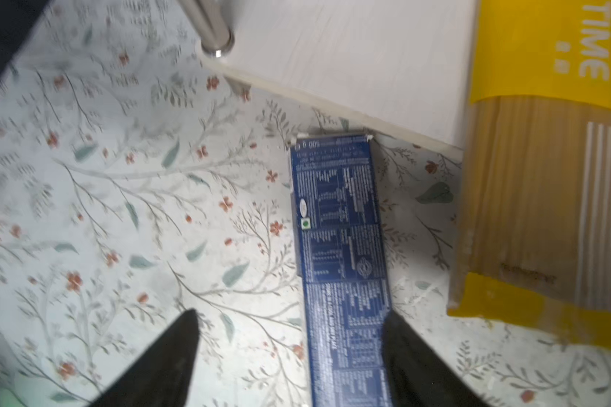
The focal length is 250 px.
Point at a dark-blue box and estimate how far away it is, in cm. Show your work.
Location: (344, 237)
Edge pixels: (301, 277), (386, 268)
Span in the image = √((386 − 301)² + (277 − 268)²) = 85 px
Actual span ≈ 6.8 cm
Depth = focal length × actual span / span in the image = 250 × 6.8 / 85 = 20.0 cm
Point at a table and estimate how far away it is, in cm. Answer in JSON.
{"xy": [123, 198], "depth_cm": 27.3}
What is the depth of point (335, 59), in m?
0.20
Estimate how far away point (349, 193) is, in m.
0.21
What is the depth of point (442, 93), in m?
0.18
